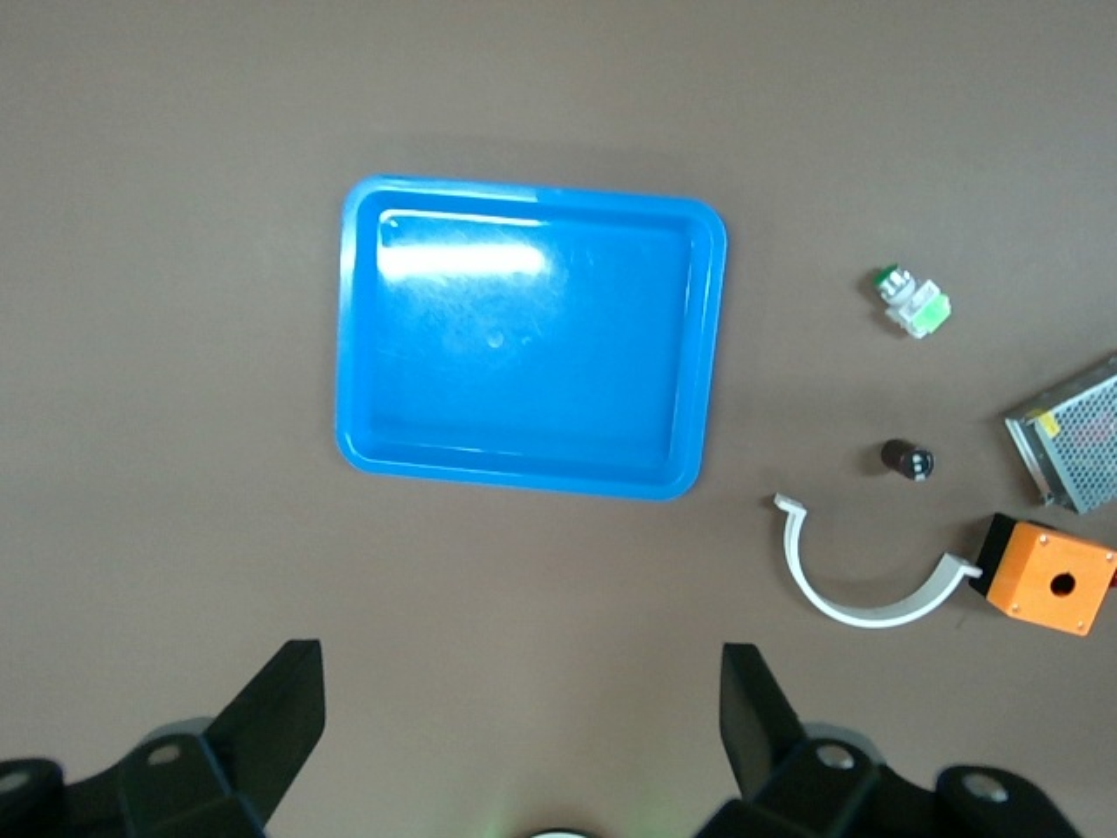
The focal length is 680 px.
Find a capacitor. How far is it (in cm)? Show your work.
Pixel: (901, 454)
Opposite edges: (884, 447), (931, 470)
Size in pixels = sqrt((931 - 884)^2 + (470 - 447)^2) = 52 px
Real size: about 4.7 cm
Depth = focal length * real size / size in pixels = 680 * 4.7 / 52 = 61.5 cm
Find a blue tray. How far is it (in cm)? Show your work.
Pixel: (529, 327)
Opposite edges: (339, 321), (713, 353)
Size in pixels = sqrt((713 - 339)^2 + (353 - 321)^2) = 375 px
Real size: about 33.3 cm
Depth = focal length * real size / size in pixels = 680 * 33.3 / 375 = 60.4 cm
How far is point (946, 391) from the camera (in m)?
0.614
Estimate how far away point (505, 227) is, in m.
0.608
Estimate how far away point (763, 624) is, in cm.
66.0
